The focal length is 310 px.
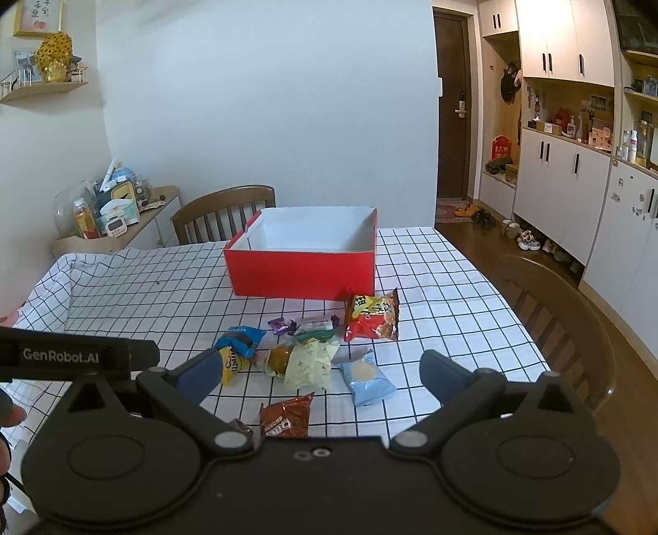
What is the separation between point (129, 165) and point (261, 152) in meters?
0.683

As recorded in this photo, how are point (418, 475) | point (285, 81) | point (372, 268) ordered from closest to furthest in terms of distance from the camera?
1. point (418, 475)
2. point (372, 268)
3. point (285, 81)

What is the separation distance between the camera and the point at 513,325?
0.459 metres

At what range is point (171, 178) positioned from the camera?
4.230ft

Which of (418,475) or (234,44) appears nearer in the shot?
(418,475)

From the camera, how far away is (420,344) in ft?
1.490

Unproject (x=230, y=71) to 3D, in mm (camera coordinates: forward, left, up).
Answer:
(1053, 401, 899)

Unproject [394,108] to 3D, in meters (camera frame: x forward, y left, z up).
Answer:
(1.198, -0.322, 0.774)

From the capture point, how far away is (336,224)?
0.697m

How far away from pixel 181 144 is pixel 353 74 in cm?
83.5

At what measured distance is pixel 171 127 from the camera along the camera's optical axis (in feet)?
3.791

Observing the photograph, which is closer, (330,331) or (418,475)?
(418,475)

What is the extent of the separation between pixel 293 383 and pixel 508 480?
37.1cm

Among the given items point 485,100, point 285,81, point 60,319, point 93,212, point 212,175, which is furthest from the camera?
point 485,100

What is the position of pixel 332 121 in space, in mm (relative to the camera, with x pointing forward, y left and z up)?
(1222, -41, 701)

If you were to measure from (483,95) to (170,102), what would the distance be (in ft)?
9.083

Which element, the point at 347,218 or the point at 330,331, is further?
the point at 347,218

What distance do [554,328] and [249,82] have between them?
1.384 m

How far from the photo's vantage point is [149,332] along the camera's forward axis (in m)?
0.517

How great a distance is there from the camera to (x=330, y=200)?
4.693ft

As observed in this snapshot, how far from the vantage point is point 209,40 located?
0.957m

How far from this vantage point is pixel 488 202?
2714 mm
